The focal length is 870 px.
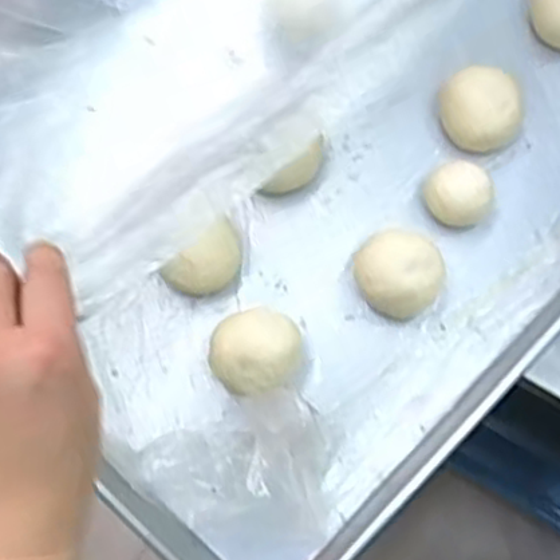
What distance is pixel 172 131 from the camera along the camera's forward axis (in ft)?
1.556

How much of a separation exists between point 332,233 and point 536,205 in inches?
5.69

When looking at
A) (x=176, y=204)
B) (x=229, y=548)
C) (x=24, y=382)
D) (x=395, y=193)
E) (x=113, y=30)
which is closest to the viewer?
(x=24, y=382)

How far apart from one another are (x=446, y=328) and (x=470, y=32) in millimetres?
223

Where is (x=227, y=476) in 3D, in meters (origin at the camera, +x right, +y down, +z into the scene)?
(-0.033, 0.125, 0.556)

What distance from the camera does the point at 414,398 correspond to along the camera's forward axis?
1.858ft

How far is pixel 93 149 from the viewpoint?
1.510 ft

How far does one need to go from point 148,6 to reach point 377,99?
0.202m

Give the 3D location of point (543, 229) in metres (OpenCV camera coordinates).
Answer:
(0.183, -0.035, 0.594)

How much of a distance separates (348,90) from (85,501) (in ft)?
1.215

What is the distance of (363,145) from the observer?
0.624 m

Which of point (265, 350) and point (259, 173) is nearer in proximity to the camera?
point (259, 173)

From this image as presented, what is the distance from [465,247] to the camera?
0.602 metres

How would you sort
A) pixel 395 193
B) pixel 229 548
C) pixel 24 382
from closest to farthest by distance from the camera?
pixel 24 382 < pixel 229 548 < pixel 395 193

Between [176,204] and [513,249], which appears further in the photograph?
[513,249]

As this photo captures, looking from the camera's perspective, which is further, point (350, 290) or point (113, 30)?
point (350, 290)

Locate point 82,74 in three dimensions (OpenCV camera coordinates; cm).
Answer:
(-9.8, -10.3, 46.1)

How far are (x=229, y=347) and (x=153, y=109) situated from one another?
158 millimetres

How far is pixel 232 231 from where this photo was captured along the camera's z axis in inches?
23.32

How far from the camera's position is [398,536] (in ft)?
4.478

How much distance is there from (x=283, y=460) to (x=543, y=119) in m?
0.312

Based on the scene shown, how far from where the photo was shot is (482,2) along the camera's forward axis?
640 millimetres

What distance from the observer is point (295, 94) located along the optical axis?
0.410 m
